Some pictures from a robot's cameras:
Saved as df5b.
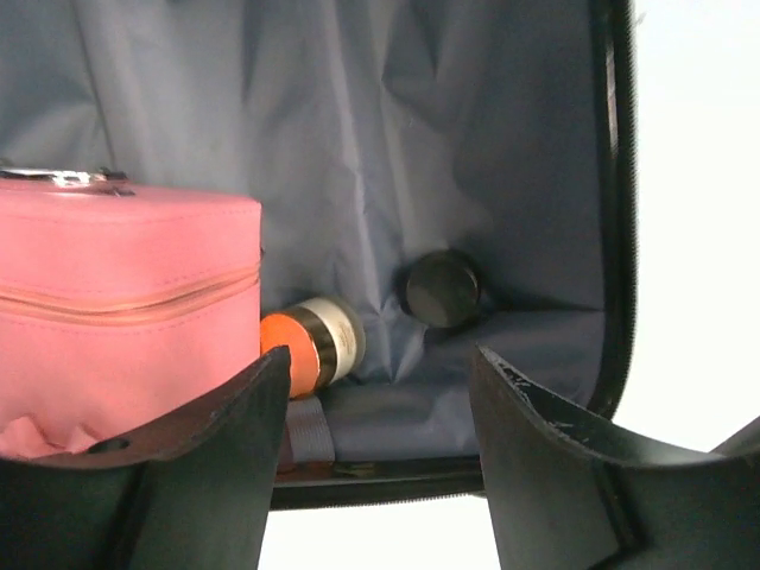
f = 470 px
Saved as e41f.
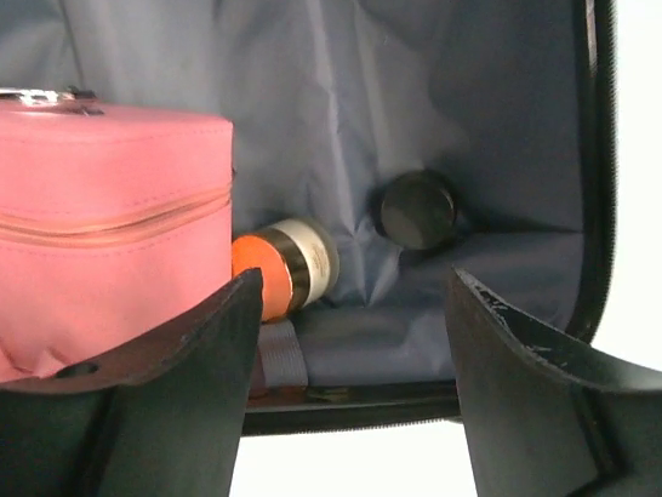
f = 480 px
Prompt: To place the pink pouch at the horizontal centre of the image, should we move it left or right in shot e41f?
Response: right

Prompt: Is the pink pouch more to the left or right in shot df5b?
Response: left

